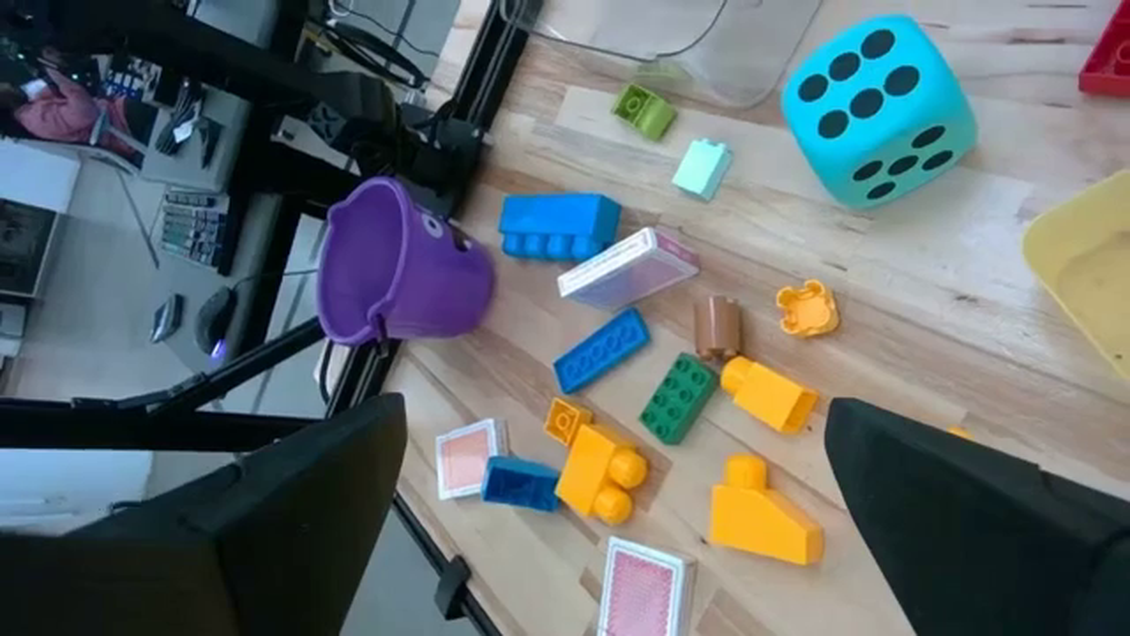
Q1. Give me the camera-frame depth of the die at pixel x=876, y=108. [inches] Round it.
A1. About 12 inches.

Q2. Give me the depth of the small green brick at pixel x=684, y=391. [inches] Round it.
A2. About 17 inches.

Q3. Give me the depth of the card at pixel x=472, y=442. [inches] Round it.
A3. About 23 inches.

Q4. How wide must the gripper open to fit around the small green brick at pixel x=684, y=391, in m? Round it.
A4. About 0.04 meters.

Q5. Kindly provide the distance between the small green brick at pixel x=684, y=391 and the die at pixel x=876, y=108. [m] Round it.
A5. About 0.22 meters.

